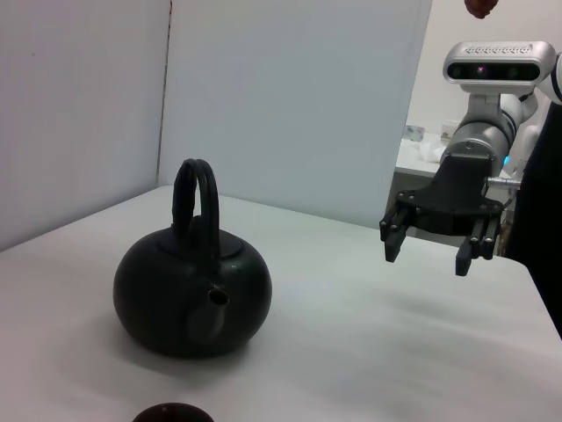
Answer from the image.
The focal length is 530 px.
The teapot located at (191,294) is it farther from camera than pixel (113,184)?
no
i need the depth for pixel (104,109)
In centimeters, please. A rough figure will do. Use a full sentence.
Pixel (104,109) has a depth from the camera of 74 centimeters.
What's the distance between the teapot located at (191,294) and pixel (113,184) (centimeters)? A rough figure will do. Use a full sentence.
The distance from the teapot located at (191,294) to pixel (113,184) is 45 centimeters.
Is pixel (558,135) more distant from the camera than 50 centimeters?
yes
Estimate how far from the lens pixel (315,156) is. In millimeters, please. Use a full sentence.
Measured from the camera, pixel (315,156) is 883 millimeters away.
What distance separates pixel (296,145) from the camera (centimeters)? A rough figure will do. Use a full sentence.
The distance between the lens and pixel (296,145) is 88 centimeters.
